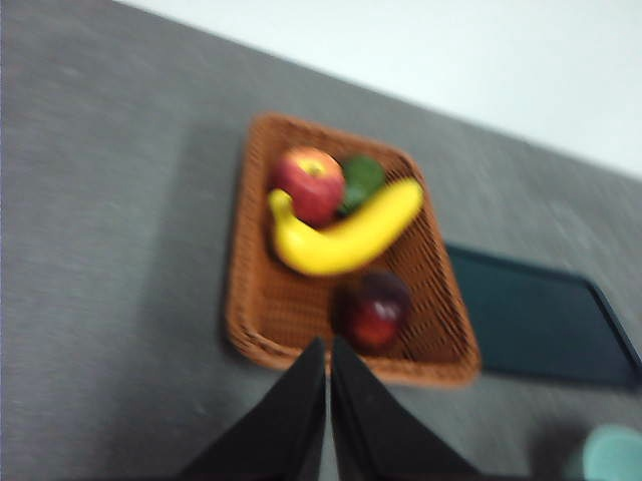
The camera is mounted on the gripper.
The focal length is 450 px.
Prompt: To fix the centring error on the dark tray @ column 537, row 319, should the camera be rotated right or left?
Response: Right

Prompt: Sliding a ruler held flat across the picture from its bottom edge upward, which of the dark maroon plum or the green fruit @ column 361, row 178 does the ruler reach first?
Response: The dark maroon plum

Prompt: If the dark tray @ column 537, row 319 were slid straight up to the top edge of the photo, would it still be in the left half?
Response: No

